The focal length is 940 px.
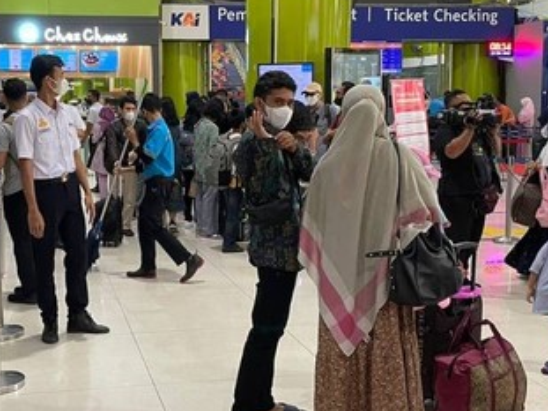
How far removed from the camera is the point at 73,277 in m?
5.64

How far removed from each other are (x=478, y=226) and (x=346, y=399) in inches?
111

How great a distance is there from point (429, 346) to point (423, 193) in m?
0.93

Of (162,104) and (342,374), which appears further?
(162,104)

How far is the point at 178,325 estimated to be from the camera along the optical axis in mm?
6009

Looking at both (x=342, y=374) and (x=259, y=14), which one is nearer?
(x=342, y=374)

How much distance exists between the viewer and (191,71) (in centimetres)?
1772

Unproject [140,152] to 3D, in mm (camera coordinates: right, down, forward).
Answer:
(-1114, -440, 7789)

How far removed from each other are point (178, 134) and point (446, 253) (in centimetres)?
686

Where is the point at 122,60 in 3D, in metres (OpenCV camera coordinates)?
(-2.88, -2.75, 17.84)

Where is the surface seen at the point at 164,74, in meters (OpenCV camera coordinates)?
(-2.05, -2.44, 17.65)

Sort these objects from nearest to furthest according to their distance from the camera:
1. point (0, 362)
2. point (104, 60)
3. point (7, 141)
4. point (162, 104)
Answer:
point (0, 362)
point (7, 141)
point (162, 104)
point (104, 60)

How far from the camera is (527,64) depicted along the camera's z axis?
63.0 feet

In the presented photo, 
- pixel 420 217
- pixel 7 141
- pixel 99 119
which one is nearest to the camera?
pixel 420 217

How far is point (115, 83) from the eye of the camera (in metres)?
18.5

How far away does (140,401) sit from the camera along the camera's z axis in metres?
4.44

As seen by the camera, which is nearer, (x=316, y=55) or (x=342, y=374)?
(x=342, y=374)

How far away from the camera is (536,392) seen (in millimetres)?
4665

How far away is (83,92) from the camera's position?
1863cm

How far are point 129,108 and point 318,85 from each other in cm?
210

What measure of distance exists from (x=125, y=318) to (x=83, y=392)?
1.61 m

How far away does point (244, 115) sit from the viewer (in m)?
9.73

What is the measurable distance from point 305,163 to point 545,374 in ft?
6.58
